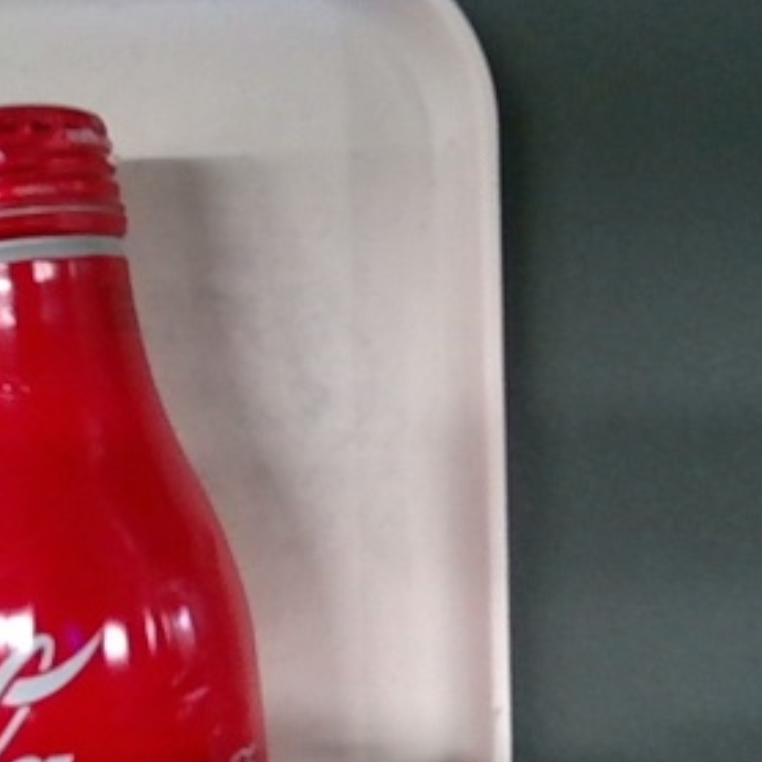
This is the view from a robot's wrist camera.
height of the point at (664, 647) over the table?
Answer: 0.0 cm.
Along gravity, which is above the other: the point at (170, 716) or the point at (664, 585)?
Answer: The point at (170, 716).
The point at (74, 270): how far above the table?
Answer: 4.3 cm.
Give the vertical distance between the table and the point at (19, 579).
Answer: 5.4 cm.
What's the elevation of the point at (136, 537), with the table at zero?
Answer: 4.9 cm.
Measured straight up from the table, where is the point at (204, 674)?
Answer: 4.9 cm.
